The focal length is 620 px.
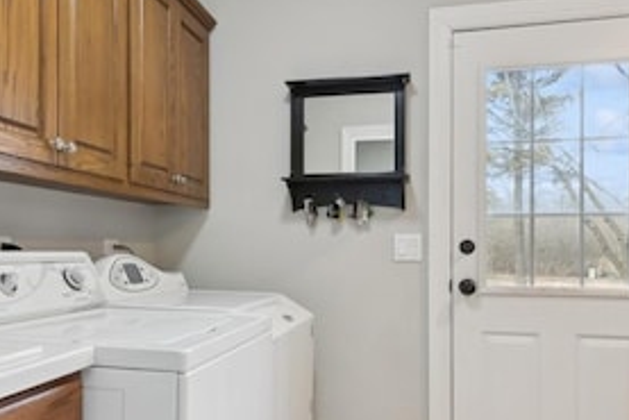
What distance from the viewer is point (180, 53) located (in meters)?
2.49

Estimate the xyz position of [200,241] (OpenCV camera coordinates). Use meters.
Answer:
(-0.53, 0.15, 2.79)

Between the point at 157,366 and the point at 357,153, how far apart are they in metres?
1.71

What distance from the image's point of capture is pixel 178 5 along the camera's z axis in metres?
2.47

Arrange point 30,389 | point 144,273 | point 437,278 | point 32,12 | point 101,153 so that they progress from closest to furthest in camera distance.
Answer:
point 30,389
point 32,12
point 101,153
point 144,273
point 437,278

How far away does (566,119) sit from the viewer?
2561 mm

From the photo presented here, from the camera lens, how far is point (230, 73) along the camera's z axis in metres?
2.82

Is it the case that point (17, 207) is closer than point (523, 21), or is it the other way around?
point (17, 207)

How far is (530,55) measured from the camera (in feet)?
8.51

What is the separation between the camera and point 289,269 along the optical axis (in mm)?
2702

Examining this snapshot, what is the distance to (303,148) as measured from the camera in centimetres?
271

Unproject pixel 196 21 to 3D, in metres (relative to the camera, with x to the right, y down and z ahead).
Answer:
(-0.51, -0.78, 2.67)

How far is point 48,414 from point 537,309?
78.9 inches

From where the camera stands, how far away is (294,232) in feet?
8.89

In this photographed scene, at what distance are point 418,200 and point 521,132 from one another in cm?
48

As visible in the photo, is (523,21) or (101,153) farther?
(523,21)

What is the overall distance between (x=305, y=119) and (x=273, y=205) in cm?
40

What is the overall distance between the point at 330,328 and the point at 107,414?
1595 mm

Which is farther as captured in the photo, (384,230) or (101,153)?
(384,230)

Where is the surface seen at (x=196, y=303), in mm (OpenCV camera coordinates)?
(-440, 347, 2212)

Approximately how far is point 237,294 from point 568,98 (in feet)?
5.06

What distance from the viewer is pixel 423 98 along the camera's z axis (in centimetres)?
266

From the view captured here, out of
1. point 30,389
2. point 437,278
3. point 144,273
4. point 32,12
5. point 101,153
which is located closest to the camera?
point 30,389
